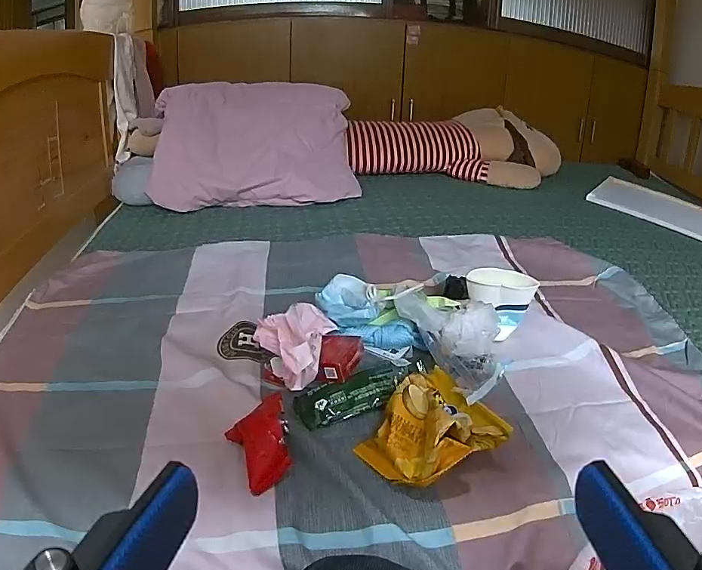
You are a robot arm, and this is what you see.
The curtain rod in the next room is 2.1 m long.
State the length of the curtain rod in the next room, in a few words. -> 2.1 m
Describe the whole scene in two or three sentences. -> A pile of crumpled wrappers, bags and other litter sits on a striped cloth spread over a green bed surface. Behind it are a pillow and a long stuffed toy in front of wooden cabinets. Two blue-and-black gripper fingers show at the bottom of the view.
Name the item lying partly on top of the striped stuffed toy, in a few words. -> A pink pillow
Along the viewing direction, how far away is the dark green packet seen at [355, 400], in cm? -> Roughly 45.2cm from the viewpoint.
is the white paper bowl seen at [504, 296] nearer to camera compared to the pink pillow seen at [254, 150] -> Yes.
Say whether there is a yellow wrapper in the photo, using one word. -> Yes
